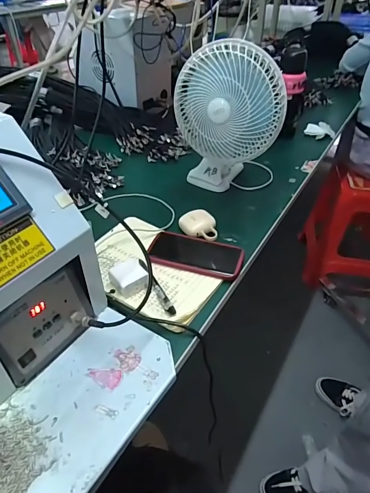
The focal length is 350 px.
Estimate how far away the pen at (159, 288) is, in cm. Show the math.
Edges: (138, 259), (174, 315)
Physical size across the line of sight ≈ 10.8 cm
Size in the image = √((174 − 138)² + (315 − 259)²) = 67 px
Depth = focal length × physical size / size in the image = 350 × 10.8 / 67 = 56.4 cm
